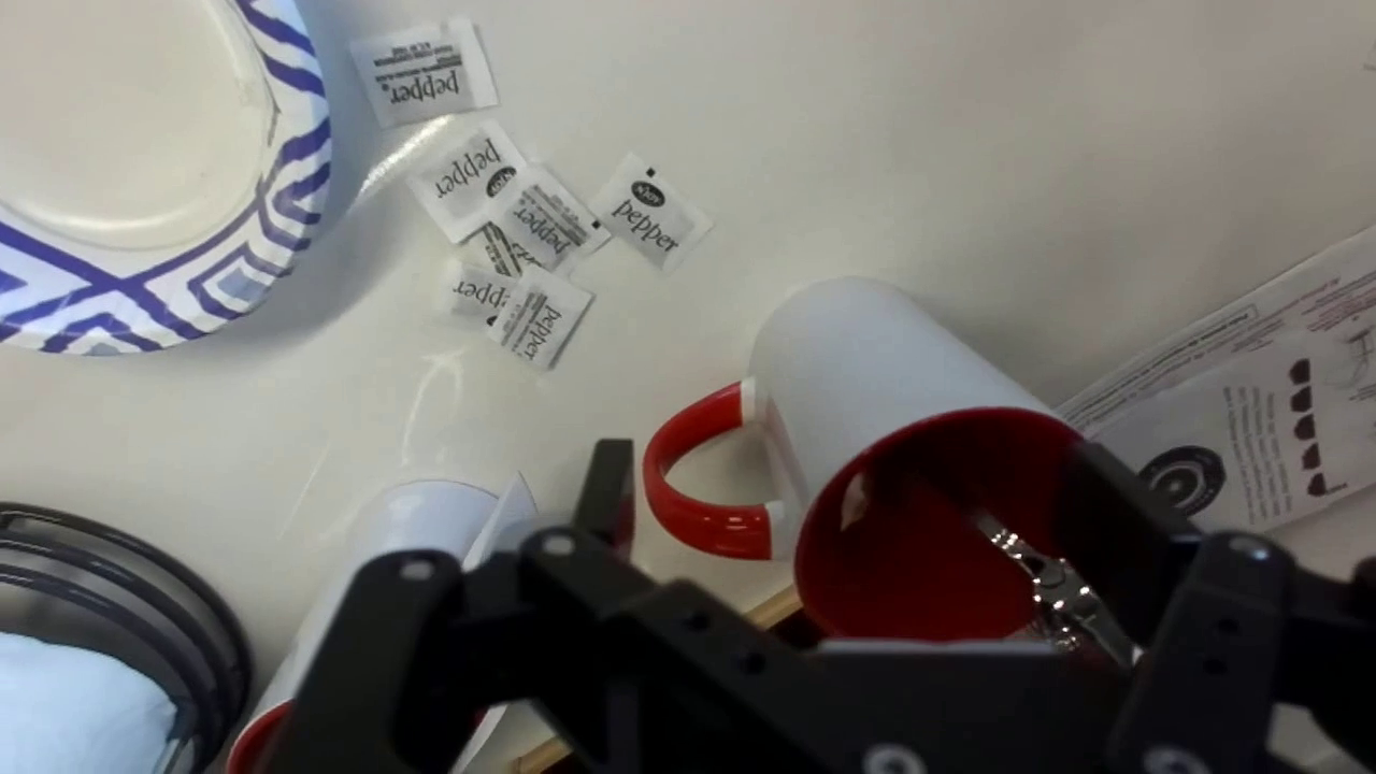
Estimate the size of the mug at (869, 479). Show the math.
Real size ≈ 12.2 cm
Edges: (744, 378), (1035, 612)
Size in pixels = √((1035 − 744)² + (612 − 378)²) = 373 px
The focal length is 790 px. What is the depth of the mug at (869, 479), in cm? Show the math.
Distance from the camera = focal length × real size ÷ size in pixels = 790 × 12.2 ÷ 373 = 25.8 cm
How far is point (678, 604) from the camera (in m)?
0.094
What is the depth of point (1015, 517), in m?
0.237
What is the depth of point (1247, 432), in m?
0.350
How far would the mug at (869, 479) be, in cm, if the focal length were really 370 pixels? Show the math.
Distance from the camera = focal length × real size ÷ size in pixels = 370 × 12.2 ÷ 373 = 12.1 cm
